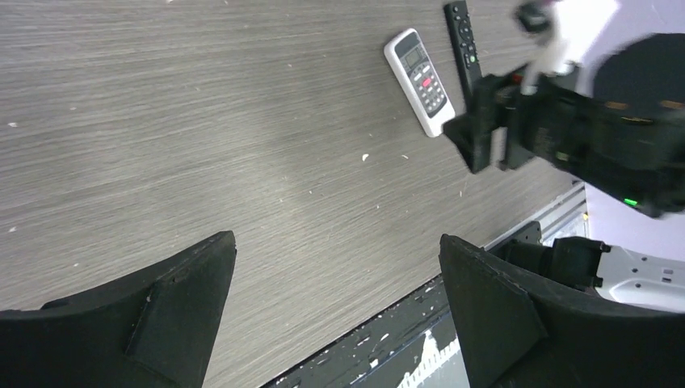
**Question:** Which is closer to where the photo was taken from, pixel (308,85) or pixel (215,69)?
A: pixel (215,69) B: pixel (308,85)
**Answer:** A: pixel (215,69)

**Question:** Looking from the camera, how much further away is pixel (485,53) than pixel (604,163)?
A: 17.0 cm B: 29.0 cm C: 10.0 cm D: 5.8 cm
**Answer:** B: 29.0 cm

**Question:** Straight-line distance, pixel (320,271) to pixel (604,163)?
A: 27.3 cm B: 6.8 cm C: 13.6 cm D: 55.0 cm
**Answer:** A: 27.3 cm

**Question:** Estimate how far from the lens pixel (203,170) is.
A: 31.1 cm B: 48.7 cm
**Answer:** A: 31.1 cm

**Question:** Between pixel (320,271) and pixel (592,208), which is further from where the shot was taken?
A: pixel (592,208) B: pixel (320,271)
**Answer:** A: pixel (592,208)

